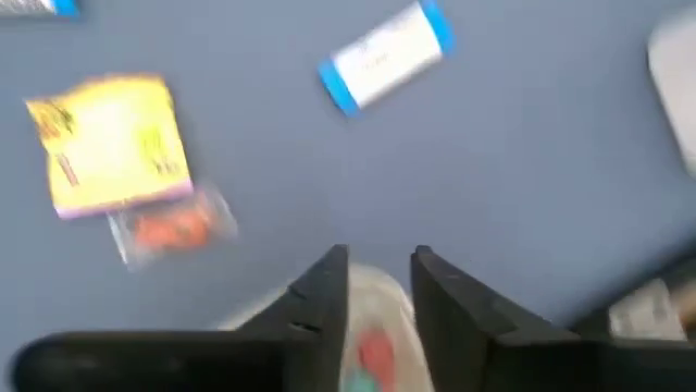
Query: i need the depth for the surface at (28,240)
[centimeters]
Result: 21.7 cm
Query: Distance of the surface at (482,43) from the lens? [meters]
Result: 0.257 m
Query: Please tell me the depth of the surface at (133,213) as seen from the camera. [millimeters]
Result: 225 mm
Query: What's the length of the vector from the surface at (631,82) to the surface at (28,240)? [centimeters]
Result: 44.3 cm
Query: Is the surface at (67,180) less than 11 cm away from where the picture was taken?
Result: no
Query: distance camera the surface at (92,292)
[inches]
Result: 8.8 in
